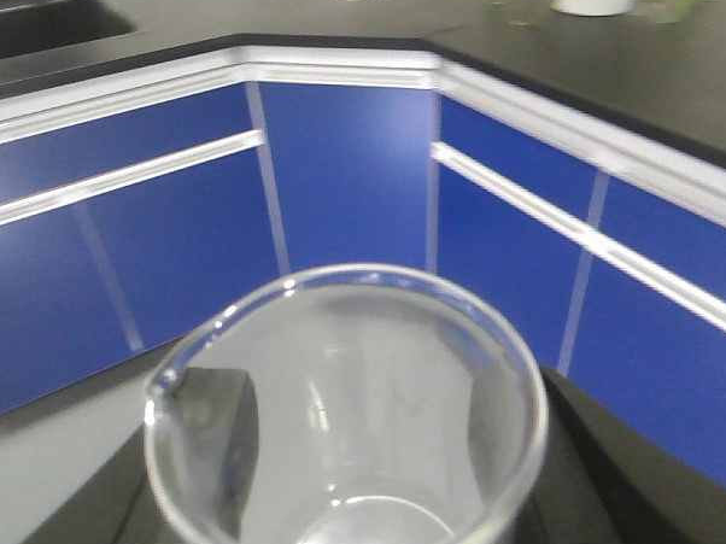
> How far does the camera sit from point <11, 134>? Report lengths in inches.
That's 40.2 inches.
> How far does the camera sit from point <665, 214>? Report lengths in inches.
That's 31.6 inches.
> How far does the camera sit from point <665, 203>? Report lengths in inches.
That's 31.3 inches.
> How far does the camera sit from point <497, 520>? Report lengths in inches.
That's 3.3 inches.
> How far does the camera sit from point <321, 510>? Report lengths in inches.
That's 4.7 inches.
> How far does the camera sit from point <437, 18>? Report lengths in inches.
That's 44.8 inches.
